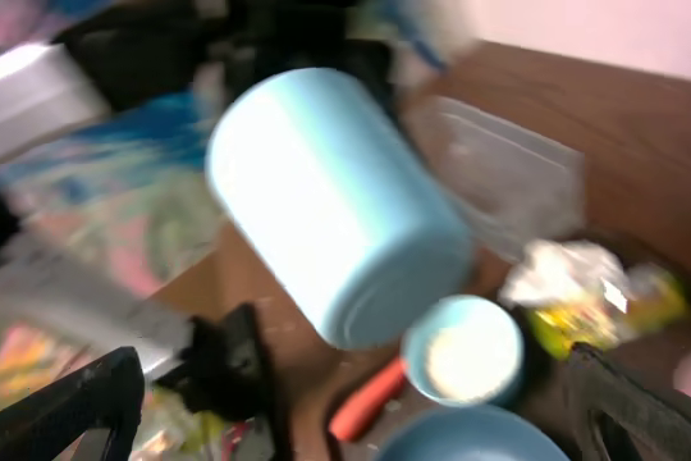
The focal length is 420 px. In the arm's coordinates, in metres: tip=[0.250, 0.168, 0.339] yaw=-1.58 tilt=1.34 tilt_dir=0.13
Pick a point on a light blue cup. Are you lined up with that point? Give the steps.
Light blue cup: pixel (463, 309)
Spot straight below the gripper: below the image
Gap right in the image ≈ -0.035 m
Gap up in the image ≈ 0.248 m
Image right, in the arm's axes = (cos(yaw), sin(yaw)) = (cos(-1.58), sin(-1.58)) = (-0.009, -1.000)
Image up, in the arm's axes = (-sin(yaw), cos(yaw)) = (1.000, -0.009)
Move = gap right * image right + gap up * image up = -0.035 * (-0.009, -1.000) + 0.248 * (1.000, -0.009) = (0.248, 0.033) m
New position = tip + move = (0.250, 0.168) + (0.248, 0.033) = (0.498, 0.201) m
Distance to move = sqrt(0.248^2 + 0.033^2) = 0.250 m
Lined up (within 0.02 m)? 0.250 >= 0.02, so no
